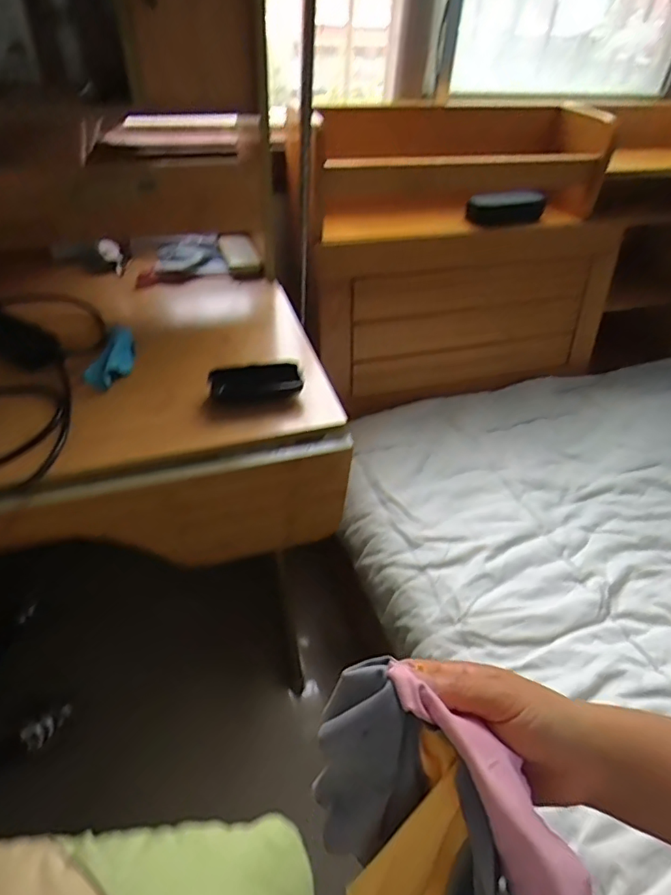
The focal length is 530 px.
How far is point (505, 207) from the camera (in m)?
0.964
